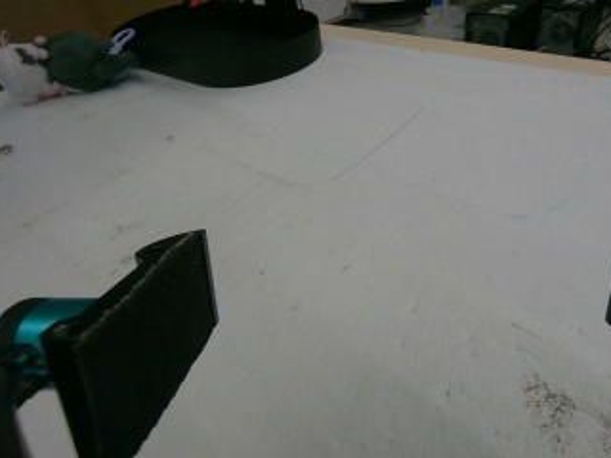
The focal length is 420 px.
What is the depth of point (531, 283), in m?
0.19
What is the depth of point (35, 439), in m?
0.16
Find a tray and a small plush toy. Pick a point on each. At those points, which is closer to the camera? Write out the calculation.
Tray: at (228, 44), depth ≈ 51.6 cm
Small plush toy: at (56, 62), depth ≈ 41.7 cm
Depths: 41.7 < 51.6
Closer to the camera: small plush toy
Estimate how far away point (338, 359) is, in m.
0.17
